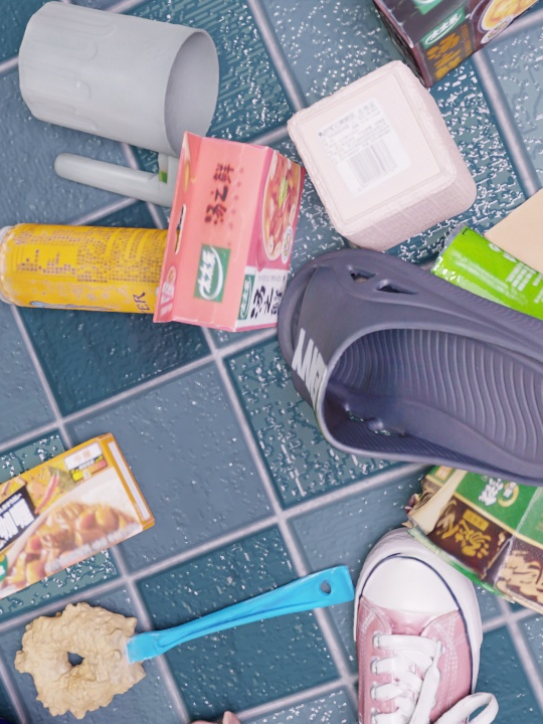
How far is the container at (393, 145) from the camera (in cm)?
57.5
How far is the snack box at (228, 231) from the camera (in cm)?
58.3
